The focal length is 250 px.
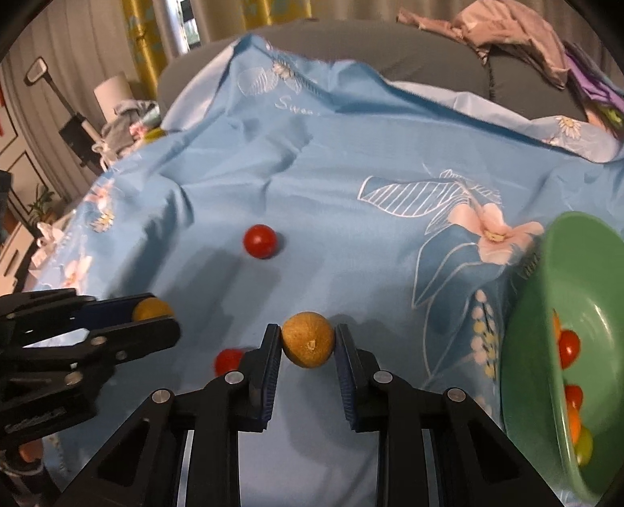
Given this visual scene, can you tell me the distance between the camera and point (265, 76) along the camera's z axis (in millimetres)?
378

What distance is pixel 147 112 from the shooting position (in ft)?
1.677

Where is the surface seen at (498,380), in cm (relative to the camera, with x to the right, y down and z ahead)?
(10.1, 6.6, 9.0)

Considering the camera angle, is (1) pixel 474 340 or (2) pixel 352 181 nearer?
(1) pixel 474 340

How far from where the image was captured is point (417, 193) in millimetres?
190

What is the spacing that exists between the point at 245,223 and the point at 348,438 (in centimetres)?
19.5

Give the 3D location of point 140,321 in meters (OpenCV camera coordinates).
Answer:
(-0.086, 0.033, 0.099)

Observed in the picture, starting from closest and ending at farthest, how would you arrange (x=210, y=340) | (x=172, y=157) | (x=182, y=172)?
(x=210, y=340) → (x=182, y=172) → (x=172, y=157)

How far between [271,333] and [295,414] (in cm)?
6.0

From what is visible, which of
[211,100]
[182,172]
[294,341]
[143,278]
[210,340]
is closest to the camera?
[294,341]

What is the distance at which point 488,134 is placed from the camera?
1.042 feet

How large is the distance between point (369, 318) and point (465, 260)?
0.247 feet

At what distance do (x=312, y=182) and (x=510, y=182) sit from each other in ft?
0.821

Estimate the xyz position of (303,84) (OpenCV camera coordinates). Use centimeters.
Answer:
(-1.3, -30.7, 37.1)

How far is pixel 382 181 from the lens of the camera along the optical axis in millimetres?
198

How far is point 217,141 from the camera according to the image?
35.2cm

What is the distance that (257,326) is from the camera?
0.162 m

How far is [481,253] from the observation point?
0.143 metres

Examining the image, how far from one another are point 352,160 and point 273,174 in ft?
0.325

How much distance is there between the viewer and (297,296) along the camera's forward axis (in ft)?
0.570

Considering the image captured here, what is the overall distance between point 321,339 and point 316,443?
0.226 feet

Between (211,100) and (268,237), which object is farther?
(211,100)

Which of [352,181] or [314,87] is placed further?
[314,87]
